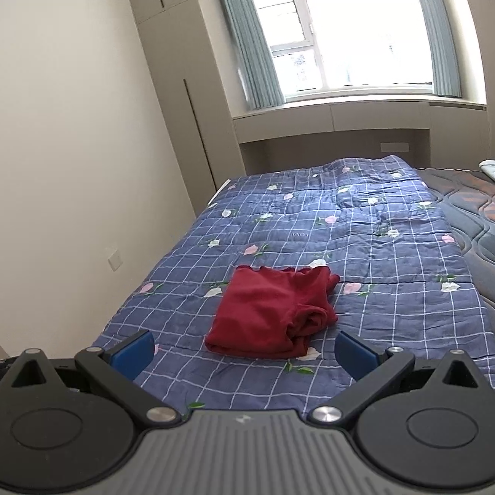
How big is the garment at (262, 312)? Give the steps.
Physical span ≈ 25.1 cm
Edge pixels: (216, 312), (334, 312)
Apparent span = 334 − 216 = 118 px
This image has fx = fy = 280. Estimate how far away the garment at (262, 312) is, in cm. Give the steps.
Distance = focal length × physical span / apparent span = 280 × 25.1 / 118 = 59.6 cm
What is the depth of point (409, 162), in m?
2.043
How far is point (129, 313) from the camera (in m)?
0.768
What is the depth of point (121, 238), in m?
1.695
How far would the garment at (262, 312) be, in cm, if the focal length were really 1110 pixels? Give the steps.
Distance = focal length × physical span / apparent span = 1110 × 25.1 / 118 = 236.1 cm
